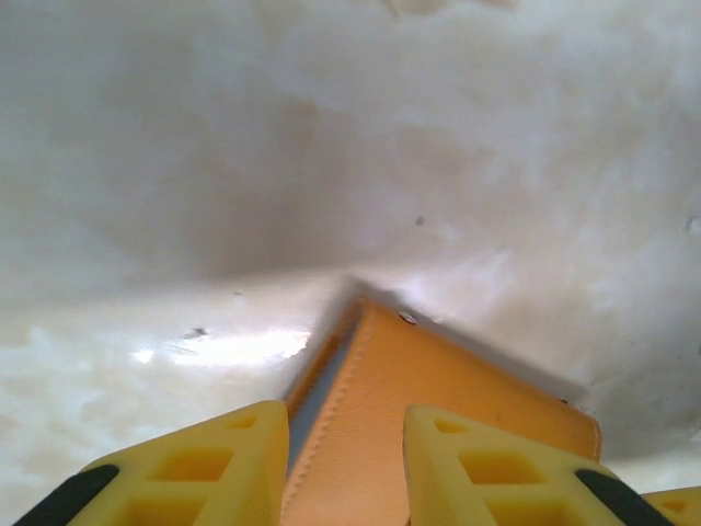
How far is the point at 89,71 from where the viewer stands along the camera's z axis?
0.356 feet

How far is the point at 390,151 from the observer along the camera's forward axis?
0.420 feet

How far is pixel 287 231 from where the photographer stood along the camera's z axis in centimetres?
12.9

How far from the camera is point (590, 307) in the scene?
0.157m

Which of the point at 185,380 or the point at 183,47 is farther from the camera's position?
the point at 185,380

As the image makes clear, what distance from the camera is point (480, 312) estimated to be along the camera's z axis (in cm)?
14.9

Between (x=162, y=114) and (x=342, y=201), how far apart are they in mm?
55

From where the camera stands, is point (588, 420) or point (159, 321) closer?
point (159, 321)

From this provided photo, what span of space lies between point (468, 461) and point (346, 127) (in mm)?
92

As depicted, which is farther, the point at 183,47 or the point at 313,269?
the point at 313,269

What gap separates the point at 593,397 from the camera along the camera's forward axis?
0.170m

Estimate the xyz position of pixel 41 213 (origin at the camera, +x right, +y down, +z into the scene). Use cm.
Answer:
(-8.2, -1.5, 11.6)

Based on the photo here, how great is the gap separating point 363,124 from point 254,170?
0.111 feet

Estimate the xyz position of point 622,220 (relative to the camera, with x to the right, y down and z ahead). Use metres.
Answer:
(0.097, -0.016, 0.149)

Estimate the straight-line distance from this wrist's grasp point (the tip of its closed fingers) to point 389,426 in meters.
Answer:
0.040

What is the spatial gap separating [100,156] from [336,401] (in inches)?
3.69

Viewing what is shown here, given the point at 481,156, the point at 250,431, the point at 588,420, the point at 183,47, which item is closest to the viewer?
the point at 250,431

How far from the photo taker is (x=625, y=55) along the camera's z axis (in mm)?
132

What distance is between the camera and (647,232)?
0.152m

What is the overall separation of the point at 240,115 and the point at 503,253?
94mm

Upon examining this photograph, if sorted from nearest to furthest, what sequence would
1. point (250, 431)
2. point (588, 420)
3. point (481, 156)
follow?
point (250, 431), point (481, 156), point (588, 420)

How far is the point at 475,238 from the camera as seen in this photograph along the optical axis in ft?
0.462

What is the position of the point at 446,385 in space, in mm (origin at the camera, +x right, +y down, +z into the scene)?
(32, 37, 134)

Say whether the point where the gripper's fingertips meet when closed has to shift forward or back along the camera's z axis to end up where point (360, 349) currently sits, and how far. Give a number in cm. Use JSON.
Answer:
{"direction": "forward", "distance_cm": 3.2}

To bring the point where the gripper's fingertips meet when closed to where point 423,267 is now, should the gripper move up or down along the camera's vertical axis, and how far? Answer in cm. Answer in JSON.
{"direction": "up", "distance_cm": 3.4}

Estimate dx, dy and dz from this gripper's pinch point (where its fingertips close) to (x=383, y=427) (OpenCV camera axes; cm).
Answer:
(1.1, 1.4, 3.5)

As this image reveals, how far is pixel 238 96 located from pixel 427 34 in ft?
0.183
